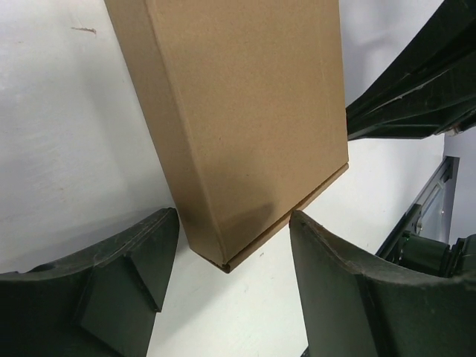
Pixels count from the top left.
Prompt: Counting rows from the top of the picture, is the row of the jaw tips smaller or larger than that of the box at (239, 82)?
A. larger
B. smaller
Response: A.

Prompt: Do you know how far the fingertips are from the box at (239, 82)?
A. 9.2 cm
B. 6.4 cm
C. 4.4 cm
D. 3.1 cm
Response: B.

